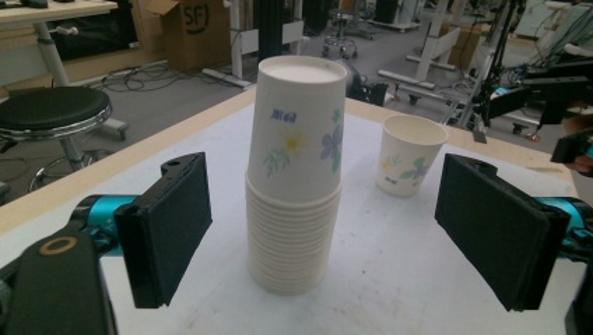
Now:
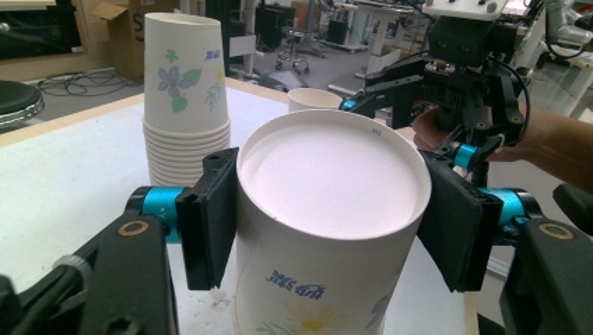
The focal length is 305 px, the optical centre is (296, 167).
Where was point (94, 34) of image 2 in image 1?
[148, 29]
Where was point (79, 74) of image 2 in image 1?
[136, 69]
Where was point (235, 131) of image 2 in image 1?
hidden
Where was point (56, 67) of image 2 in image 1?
[116, 63]
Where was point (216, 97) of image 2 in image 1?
[335, 166]
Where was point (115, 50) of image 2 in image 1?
[167, 44]
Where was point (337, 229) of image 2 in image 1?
out of view
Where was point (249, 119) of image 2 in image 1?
hidden
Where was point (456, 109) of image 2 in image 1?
out of view
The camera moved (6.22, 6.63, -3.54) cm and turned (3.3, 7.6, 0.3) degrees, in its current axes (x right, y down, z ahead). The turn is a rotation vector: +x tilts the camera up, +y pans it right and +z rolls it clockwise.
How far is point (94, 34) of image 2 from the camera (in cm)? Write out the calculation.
Match in image 1: (148, 29)
Lens distortion: small
Without the rotation = (148, 29) rotated by (-3.3, -7.6, -0.3) degrees = (98, 41)
Disparity in y = 41 - 34 = 7 px, too small to triangulate
Estimated depth ≈ 232.1 cm
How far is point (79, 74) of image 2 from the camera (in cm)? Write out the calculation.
Match in image 1: (136, 69)
Lens distortion: small
Without the rotation = (136, 69) rotated by (-3.3, -7.6, -0.3) degrees = (83, 82)
Disparity in y = 82 - 74 = 8 px, too small to triangulate
Estimated depth ≈ 231.9 cm
